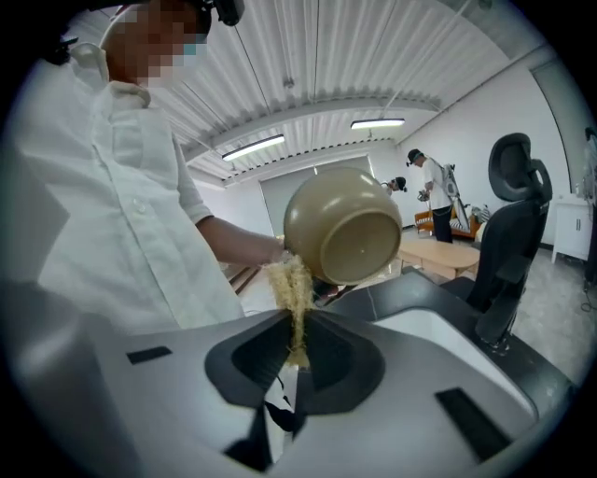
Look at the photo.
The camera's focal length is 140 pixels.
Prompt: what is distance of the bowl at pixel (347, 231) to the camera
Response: roughly 0.09 metres

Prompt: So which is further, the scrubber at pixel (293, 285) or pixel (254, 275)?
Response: pixel (254, 275)

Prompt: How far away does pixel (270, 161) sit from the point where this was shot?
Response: roughly 3.75 metres

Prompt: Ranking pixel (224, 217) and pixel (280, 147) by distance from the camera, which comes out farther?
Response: pixel (224, 217)

